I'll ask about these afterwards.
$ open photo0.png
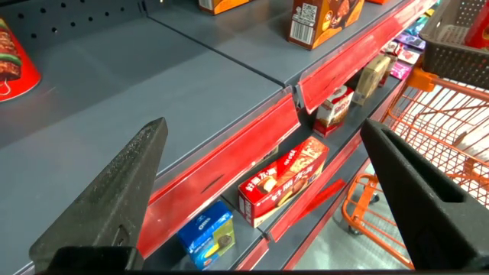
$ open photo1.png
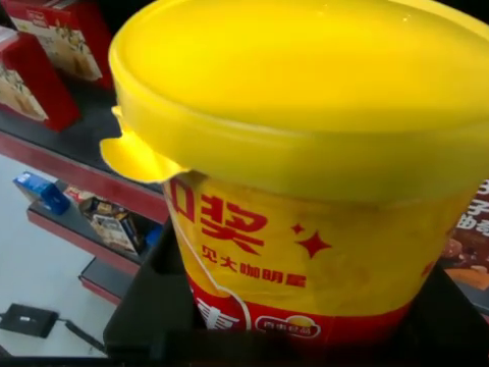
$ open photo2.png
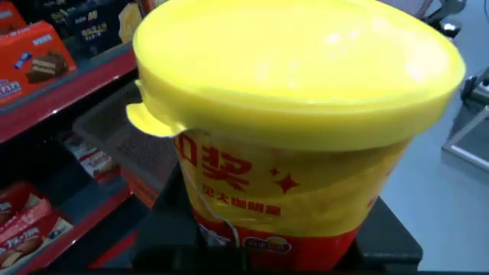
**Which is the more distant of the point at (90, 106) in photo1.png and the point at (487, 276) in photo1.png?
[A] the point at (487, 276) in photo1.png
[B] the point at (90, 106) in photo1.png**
[B] the point at (90, 106) in photo1.png

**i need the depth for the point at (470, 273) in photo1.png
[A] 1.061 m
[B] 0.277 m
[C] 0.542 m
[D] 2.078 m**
[B] 0.277 m

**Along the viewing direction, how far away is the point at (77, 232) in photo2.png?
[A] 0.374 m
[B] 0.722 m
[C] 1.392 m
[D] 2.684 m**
[B] 0.722 m

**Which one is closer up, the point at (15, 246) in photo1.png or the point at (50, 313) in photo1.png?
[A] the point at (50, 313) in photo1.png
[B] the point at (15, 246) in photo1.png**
[A] the point at (50, 313) in photo1.png

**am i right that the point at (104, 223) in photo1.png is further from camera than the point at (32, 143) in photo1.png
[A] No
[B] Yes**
[B] Yes

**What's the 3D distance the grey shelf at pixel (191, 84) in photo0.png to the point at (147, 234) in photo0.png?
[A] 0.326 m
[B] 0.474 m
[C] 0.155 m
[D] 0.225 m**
[C] 0.155 m

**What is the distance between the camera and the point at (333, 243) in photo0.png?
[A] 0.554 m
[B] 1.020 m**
[B] 1.020 m

